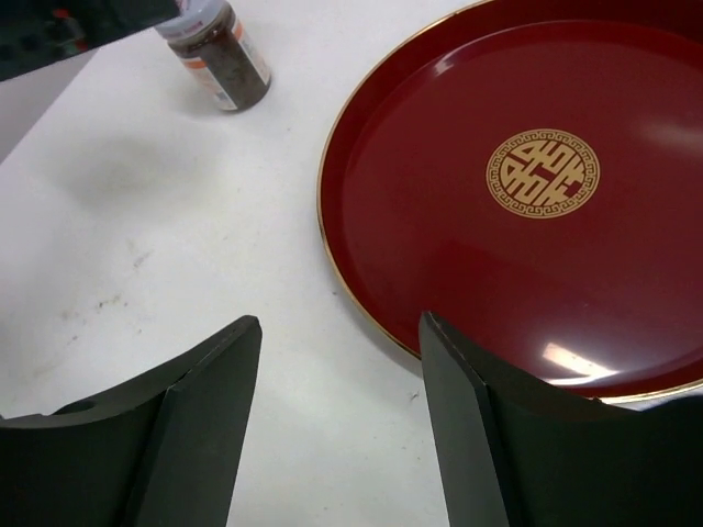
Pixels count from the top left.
(1) From the camera, how far is the surface at (435, 346), in millimeters? Leave out the unit.
Solution: 123
(2) What distance is the surface at (415, 499) from the camera at, in millimeters? Leave out the unit.
Solution: 236
(3) Give me the range from the camera to the surface at (559, 168). (Unit: millimeters) Leave out the unit.
Solution: 283
